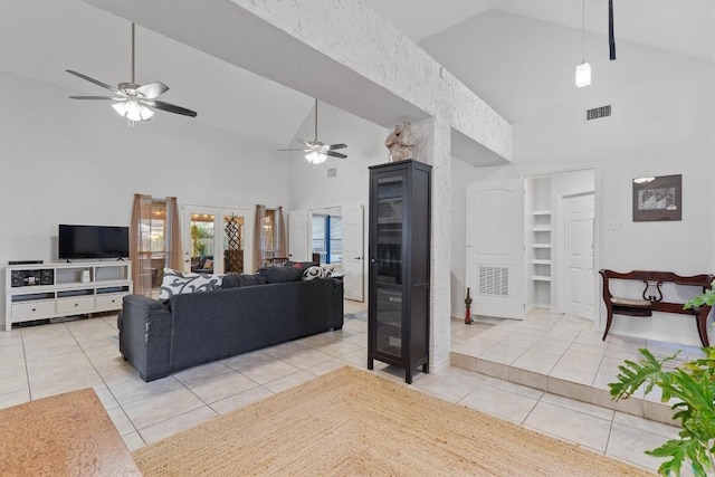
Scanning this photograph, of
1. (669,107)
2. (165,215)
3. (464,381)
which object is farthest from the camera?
(165,215)

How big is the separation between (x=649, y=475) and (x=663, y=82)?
4.20 meters

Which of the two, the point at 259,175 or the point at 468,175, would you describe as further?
the point at 259,175

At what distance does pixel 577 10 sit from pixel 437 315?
3.71m

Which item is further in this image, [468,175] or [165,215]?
[165,215]

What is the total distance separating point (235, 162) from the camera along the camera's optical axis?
315 inches

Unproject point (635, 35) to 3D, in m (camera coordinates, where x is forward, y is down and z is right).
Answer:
(3.82, -2.30, 3.14)

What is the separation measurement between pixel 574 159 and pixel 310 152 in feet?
14.4

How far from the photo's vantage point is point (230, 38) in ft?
6.91

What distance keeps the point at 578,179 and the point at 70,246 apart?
837 cm

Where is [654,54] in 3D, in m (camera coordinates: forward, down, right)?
(3.94, -2.15, 3.46)

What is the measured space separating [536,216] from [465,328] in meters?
2.67

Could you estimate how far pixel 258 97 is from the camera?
7.43m

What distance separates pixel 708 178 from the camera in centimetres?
371

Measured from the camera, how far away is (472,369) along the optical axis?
3.46 metres

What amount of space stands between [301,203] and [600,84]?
644 centimetres

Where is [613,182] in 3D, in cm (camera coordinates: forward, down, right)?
(431, -71, 327)

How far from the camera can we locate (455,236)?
571 centimetres

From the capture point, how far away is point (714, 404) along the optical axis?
101 cm

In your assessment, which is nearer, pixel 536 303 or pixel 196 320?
pixel 196 320

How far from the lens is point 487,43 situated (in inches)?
188

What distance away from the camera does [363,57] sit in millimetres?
2557

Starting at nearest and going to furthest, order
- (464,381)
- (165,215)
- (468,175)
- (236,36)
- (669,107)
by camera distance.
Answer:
(236,36), (464,381), (669,107), (468,175), (165,215)
